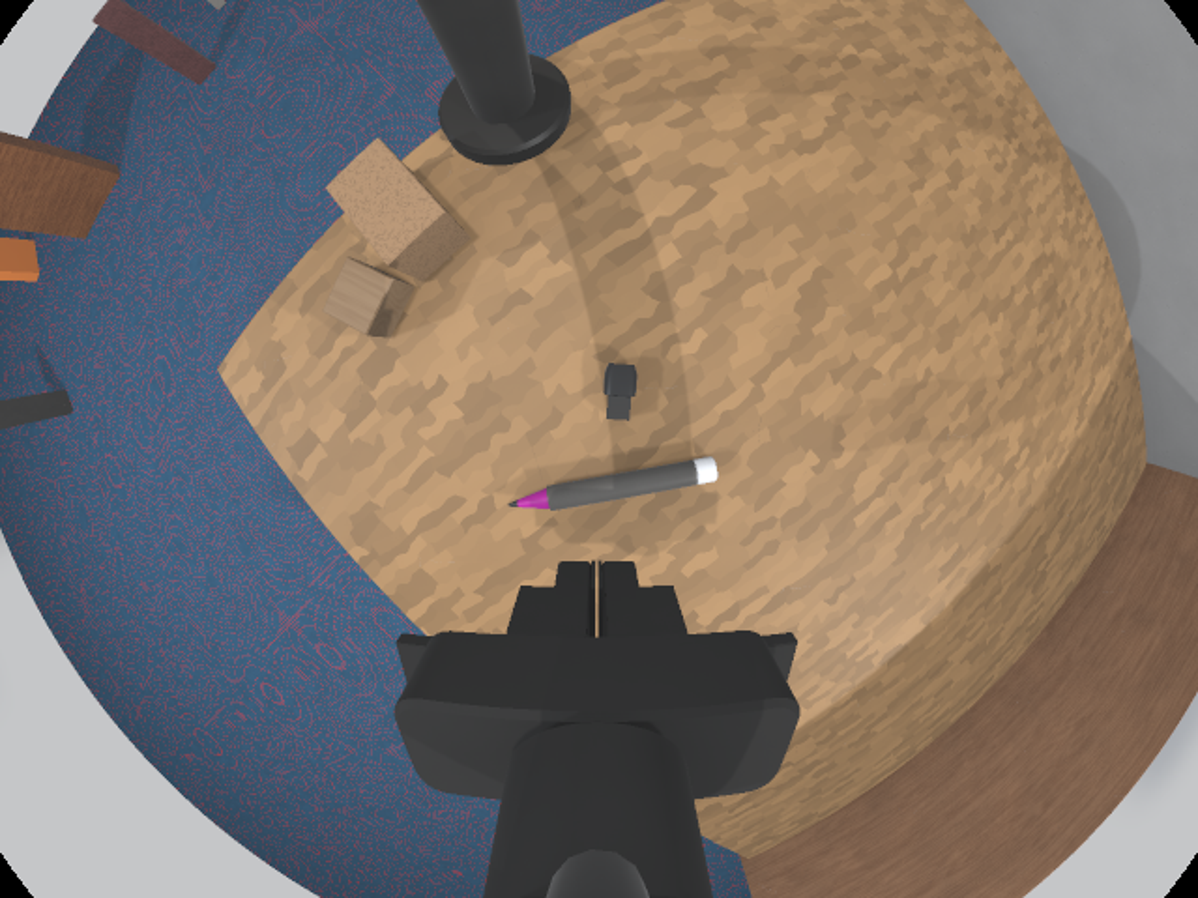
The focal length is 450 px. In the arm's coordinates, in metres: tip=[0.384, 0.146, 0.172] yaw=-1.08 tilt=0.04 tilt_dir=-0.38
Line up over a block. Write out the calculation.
Block: pixel (367, 298)
Spot straight below the gripper: (591, 496)
Offset right in the image ≈ -0.134 m
Offset up in the image ≈ 0.128 m
Image right, in the arm's axes = (cos(yaw), sin(yaw)) = (cos(-1.08), sin(-1.08)) = (0.471, -0.882)
Image up, in the arm's axes = (-sin(yaw), cos(yaw)) = (0.882, 0.471)
Move = offset right · image right + offset up · image up = -0.134 · (0.471, -0.882) + 0.128 · (0.882, 0.471) = (0.050, 0.178) m
Target = tip + move = (0.384, 0.146) + (0.050, 0.178) = (0.434, 0.324) m
Distance to move = √(0.050² + 0.178²) = 0.185 m
Lined up before moving (within 0.02 m)? 0.185 ≥ 0.02, so no
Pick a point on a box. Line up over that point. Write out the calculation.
Box: pixel (395, 212)
Spot straight below the gripper: (591, 496)
Offset right in the image ≈ -0.109 m
Offset up in the image ≈ 0.173 m
Image right, in the arm's axes = (cos(yaw), sin(yaw)) = (cos(-1.08), sin(-1.08)) = (0.471, -0.882)
Image up, in the arm's axes = (-sin(yaw), cos(yaw)) = (0.882, 0.471)
Move = offset right · image right + offset up · image up = -0.109 · (0.471, -0.882) + 0.173 · (0.882, 0.471) = (0.101, 0.178) m
Target = tip + move = (0.384, 0.146) + (0.101, 0.178) = (0.485, 0.324) m
Distance to move = √(0.101² + 0.178²) = 0.205 m
Lined up before moving (within 0.02 m)? 0.205 ≥ 0.02, so no
